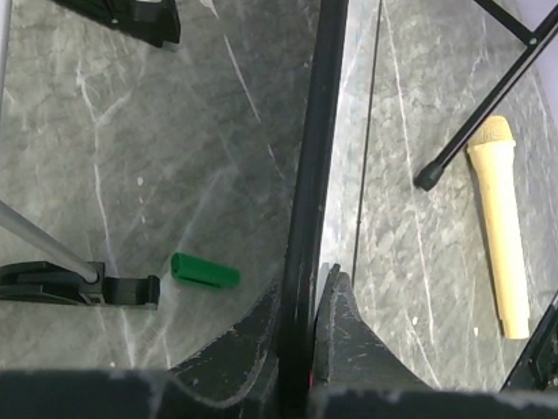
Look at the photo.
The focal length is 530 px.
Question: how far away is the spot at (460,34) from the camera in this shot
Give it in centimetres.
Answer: ~60.5 cm

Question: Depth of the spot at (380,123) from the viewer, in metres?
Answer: ~0.460 m

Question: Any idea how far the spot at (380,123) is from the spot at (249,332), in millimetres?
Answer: ~387 mm

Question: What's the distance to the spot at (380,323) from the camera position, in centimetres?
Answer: ~41.0 cm

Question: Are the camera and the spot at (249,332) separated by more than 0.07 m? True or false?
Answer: true

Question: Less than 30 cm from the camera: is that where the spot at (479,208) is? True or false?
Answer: false

